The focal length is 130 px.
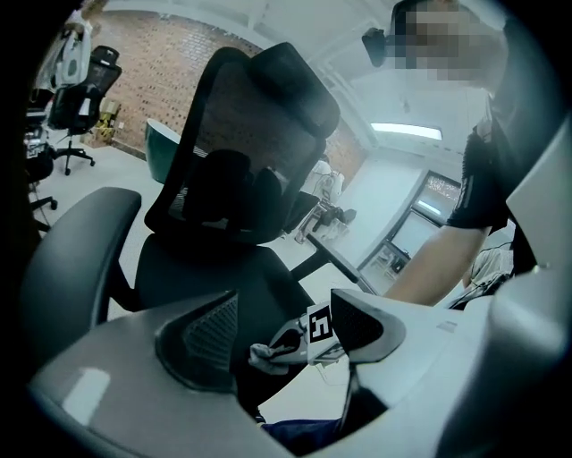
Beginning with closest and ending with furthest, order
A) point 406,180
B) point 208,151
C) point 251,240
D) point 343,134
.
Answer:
point 208,151 < point 251,240 < point 406,180 < point 343,134

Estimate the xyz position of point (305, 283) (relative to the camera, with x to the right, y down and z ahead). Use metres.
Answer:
(0.225, 0.654, 1.507)

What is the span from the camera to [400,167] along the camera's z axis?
206.7 centimetres

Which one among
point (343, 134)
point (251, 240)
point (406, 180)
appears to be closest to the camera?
point (251, 240)

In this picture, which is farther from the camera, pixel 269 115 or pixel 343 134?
pixel 343 134

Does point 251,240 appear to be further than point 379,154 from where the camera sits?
No

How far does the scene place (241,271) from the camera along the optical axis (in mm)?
412

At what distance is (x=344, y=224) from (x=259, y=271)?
8.020 feet

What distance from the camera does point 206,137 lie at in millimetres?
278

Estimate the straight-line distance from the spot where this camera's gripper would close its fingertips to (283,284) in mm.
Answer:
384

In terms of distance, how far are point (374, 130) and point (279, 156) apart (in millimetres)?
3044

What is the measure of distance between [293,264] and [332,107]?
5.417 ft

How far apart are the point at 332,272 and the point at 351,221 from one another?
1204 millimetres

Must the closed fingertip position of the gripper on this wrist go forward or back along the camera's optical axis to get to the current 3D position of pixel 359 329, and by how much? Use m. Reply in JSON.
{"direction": "back", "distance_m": 0.054}

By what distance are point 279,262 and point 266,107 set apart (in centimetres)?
56.0

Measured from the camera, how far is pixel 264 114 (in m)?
0.330

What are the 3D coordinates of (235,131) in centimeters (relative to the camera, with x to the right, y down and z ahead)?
(-13.8, -26.3, 31.1)

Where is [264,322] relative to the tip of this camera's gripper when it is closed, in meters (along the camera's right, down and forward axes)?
(-0.062, 0.192, 0.194)

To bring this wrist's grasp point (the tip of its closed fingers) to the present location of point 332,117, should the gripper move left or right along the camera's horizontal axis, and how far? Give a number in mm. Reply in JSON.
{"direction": "right", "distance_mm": 158}

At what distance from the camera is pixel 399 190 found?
2044 mm

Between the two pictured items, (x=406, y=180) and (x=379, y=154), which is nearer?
(x=406, y=180)

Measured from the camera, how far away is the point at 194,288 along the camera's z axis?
10.61 inches

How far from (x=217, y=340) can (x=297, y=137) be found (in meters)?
0.541

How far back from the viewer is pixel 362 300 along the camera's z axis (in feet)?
0.209

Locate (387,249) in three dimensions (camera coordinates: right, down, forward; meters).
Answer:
(1.986, 0.428, 2.272)

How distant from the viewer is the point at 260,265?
0.488 meters

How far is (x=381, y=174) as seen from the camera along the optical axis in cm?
239.5
